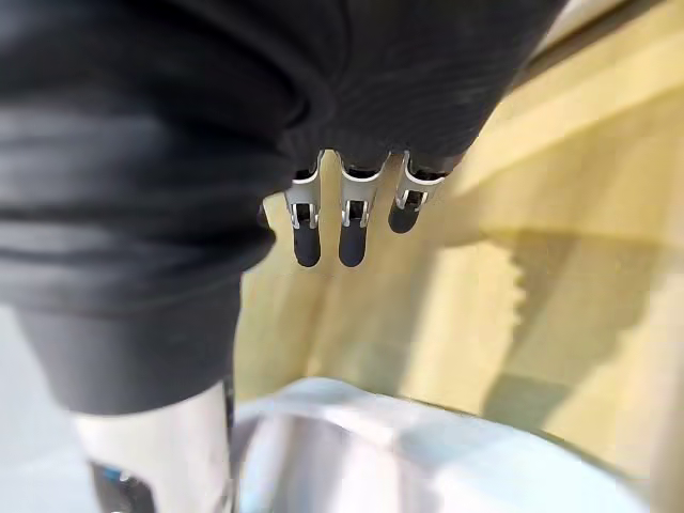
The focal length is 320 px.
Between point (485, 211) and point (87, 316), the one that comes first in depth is point (87, 316).
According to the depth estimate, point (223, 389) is 6 centimetres from the camera.
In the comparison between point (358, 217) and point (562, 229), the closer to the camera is point (562, 229).
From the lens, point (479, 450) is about 11 centimetres away.
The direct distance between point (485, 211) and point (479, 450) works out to 9 centimetres.
